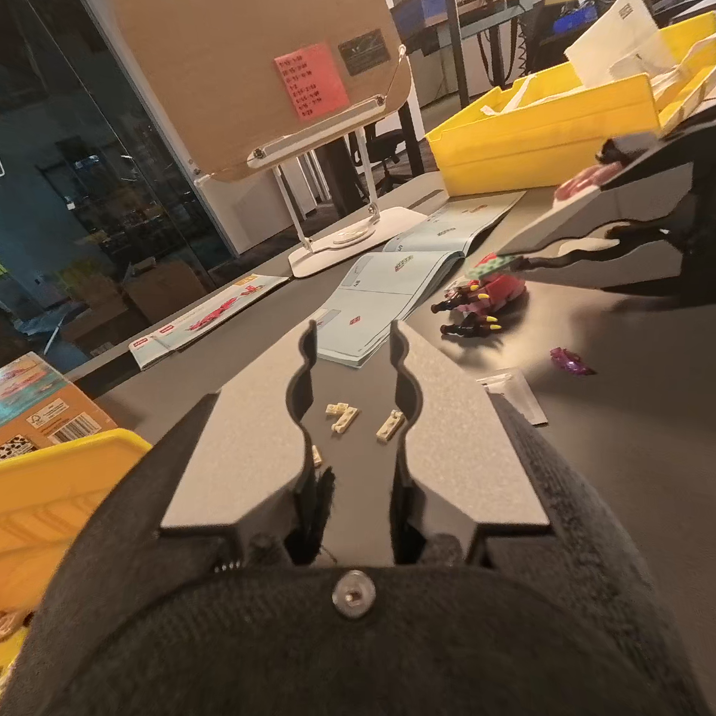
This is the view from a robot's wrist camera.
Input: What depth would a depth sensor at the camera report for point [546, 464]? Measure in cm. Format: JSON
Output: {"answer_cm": 7.5}
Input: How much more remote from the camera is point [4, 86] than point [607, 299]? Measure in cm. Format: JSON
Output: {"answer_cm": 307.4}
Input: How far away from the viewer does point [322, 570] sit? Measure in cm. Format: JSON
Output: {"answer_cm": 5.3}
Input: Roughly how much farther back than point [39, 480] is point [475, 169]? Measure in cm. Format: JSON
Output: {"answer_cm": 37.1}
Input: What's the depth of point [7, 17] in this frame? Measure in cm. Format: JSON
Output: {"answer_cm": 304.3}
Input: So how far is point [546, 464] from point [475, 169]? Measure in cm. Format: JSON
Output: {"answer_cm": 55.8}
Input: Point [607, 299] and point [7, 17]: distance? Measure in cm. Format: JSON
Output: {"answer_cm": 519.5}
